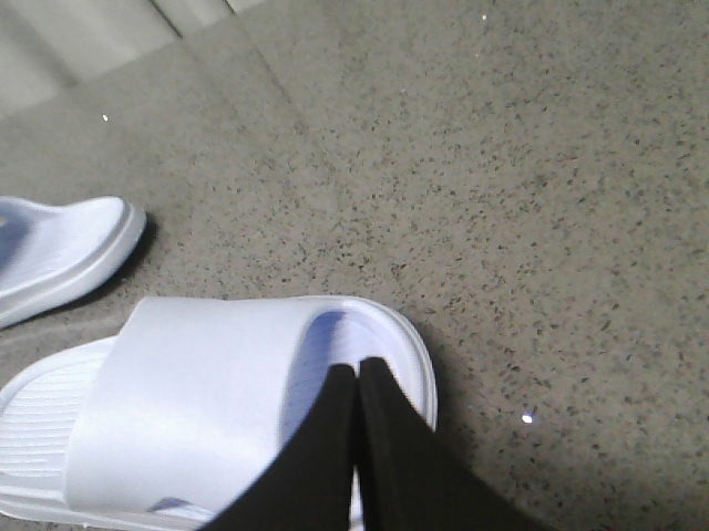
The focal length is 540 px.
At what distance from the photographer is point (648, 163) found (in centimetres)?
23.1

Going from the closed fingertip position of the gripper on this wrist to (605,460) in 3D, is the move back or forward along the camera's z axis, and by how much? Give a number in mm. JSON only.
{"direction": "forward", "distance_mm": 53}

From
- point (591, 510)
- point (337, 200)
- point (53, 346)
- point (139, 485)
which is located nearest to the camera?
point (591, 510)

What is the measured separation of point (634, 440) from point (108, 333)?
0.280m

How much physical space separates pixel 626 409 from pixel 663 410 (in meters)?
0.010

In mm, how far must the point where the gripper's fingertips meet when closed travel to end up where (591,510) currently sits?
95

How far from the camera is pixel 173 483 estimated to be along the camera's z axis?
18.6 cm

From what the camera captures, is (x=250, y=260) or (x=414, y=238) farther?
(x=250, y=260)

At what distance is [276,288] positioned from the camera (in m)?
0.286

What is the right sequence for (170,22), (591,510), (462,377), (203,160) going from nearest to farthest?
1. (591,510)
2. (462,377)
3. (203,160)
4. (170,22)

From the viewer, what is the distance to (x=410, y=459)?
0.076m

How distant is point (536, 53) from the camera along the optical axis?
30.9 centimetres

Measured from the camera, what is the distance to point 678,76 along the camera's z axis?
0.252 m

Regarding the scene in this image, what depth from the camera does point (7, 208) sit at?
38.9 centimetres

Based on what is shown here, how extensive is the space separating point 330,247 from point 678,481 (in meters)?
0.181

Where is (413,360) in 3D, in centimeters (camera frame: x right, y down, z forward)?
(1.9, 3.7, 19.0)

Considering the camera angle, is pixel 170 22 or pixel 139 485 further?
pixel 170 22

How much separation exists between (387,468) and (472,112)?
25.9cm

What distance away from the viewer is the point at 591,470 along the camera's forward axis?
0.171 meters

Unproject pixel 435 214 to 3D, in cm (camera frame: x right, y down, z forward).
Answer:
(3.8, -2.0, 26.7)

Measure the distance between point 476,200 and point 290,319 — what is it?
109mm

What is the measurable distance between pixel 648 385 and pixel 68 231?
0.347 m

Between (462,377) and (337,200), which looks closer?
(462,377)

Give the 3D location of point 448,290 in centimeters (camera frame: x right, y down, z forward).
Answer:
(3.9, 1.6, 23.6)

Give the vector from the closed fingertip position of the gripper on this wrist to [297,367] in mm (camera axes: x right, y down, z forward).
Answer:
(-23, 10, 81)

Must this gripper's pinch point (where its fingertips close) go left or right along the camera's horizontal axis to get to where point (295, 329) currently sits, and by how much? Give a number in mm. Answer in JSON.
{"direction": "left", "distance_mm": 25}

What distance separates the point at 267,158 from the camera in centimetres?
36.7
